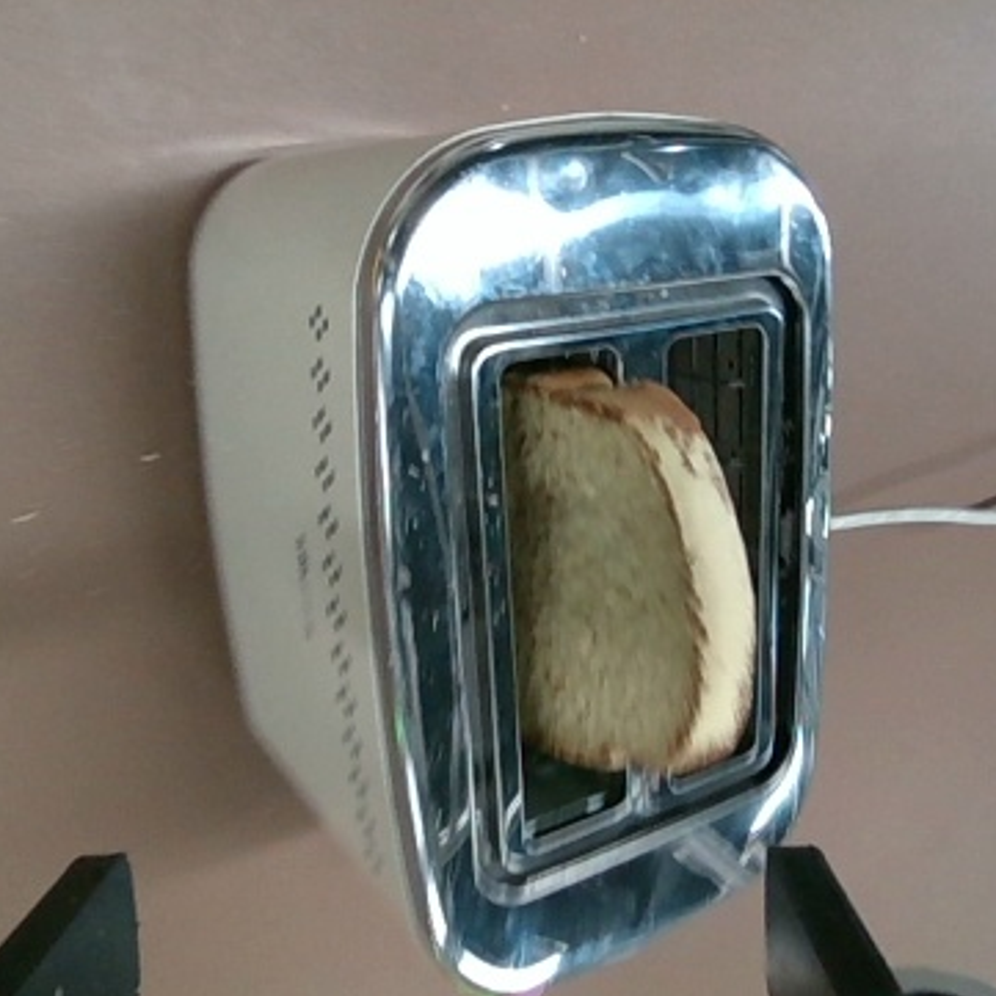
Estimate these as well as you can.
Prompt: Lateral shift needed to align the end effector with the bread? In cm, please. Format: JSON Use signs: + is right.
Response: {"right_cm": 3.6}

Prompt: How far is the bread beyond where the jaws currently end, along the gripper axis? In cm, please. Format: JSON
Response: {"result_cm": 10.2}

